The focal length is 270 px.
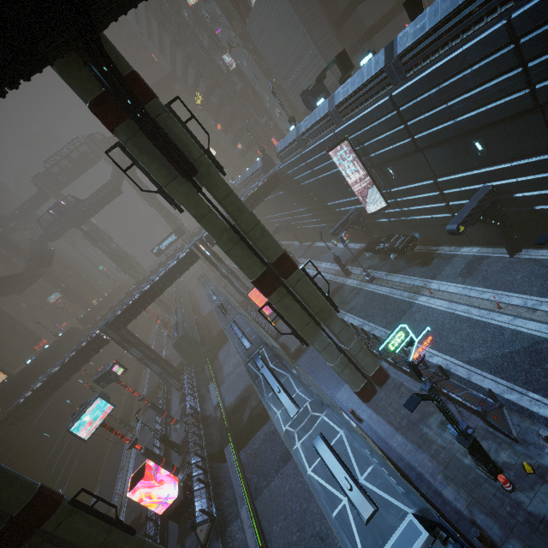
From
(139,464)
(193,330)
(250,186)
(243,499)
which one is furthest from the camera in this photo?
(250,186)

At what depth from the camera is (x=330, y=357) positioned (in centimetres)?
1470

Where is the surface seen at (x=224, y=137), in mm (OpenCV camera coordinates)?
(-11994, -33271, 66750)

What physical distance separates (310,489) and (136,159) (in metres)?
18.9

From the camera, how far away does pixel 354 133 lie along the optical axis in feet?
66.2

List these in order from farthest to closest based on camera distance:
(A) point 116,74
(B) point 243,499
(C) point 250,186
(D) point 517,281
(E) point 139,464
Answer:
1. (C) point 250,186
2. (E) point 139,464
3. (B) point 243,499
4. (D) point 517,281
5. (A) point 116,74

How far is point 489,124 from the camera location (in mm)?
13445

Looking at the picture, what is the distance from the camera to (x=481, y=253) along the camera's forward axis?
18750 millimetres

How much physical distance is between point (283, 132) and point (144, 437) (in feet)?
165

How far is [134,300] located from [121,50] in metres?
75.7

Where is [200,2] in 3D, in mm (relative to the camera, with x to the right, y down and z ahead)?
(-10896, -40335, 40781)

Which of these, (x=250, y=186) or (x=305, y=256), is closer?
(x=305, y=256)

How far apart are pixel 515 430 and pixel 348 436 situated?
654 cm

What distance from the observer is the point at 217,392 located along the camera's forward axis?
29.6 metres

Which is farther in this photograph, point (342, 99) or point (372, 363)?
point (342, 99)

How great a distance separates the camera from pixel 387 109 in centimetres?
1661

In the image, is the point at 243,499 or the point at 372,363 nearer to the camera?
the point at 372,363

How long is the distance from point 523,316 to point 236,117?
56563 millimetres

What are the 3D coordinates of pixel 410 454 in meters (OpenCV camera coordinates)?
(6.31, 8.33, 12.66)

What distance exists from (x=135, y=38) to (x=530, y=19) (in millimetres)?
88597

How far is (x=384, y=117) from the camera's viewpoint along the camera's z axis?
56.7 feet

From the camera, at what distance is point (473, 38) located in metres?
11.8

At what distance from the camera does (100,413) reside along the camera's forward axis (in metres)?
19.3
